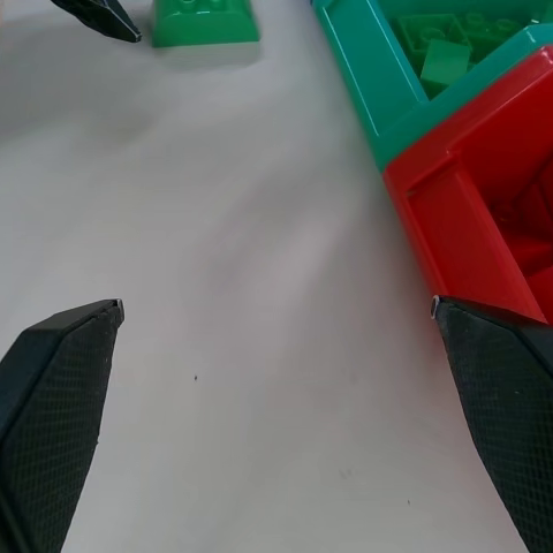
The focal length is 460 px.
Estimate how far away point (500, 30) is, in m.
0.238
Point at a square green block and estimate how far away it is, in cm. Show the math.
Position in the image: (181, 22)
Edge pixels: (153, 23), (256, 23)
Span in the image = 256 - 153 = 103 px
Actual span ≈ 5.8 cm
Depth = focal length × actual span / span in the image = 460 × 5.8 / 103 = 25.9 cm
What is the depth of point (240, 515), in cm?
14.2
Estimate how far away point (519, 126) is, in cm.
15.1
